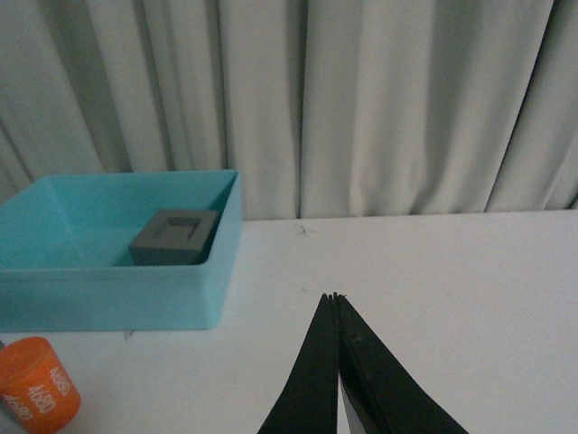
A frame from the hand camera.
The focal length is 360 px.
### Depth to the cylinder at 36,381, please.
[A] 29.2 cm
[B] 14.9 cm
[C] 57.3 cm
A

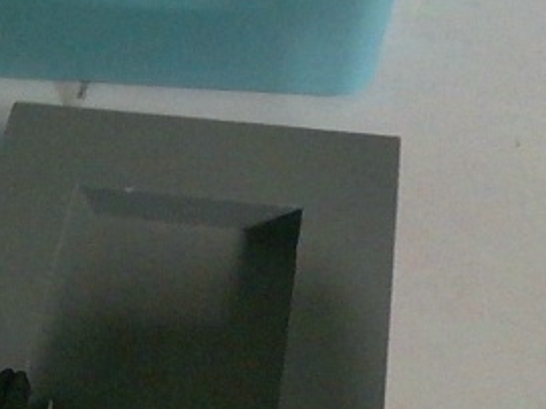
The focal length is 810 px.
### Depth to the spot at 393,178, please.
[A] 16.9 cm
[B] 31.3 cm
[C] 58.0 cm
A

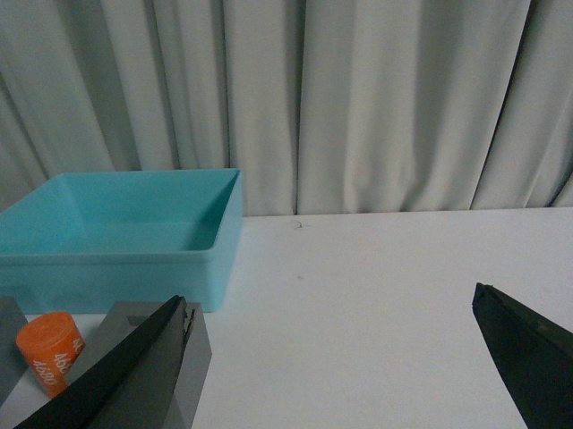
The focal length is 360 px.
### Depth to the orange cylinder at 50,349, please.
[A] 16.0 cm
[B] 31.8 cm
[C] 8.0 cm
B

